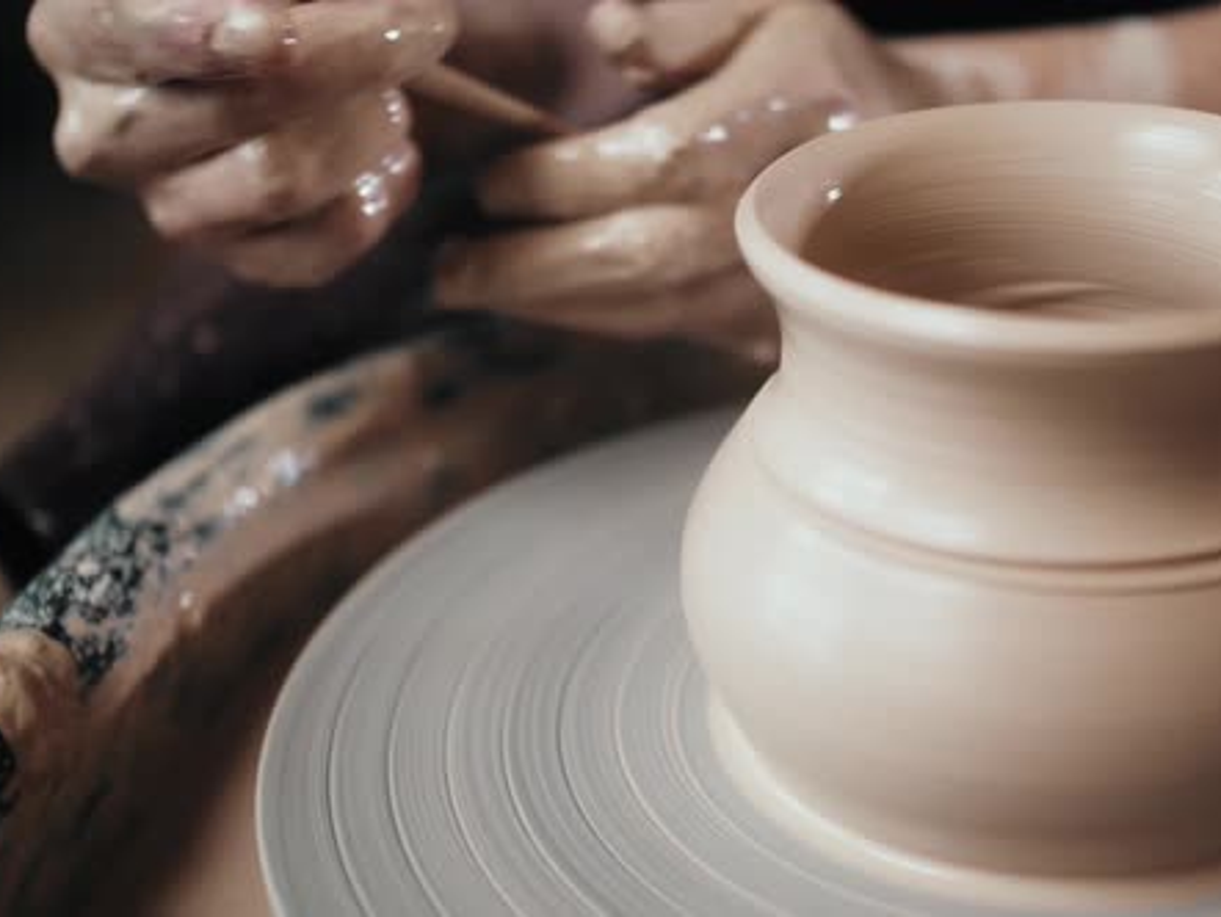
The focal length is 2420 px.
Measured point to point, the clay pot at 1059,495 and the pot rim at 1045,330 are 0.047 m apart.
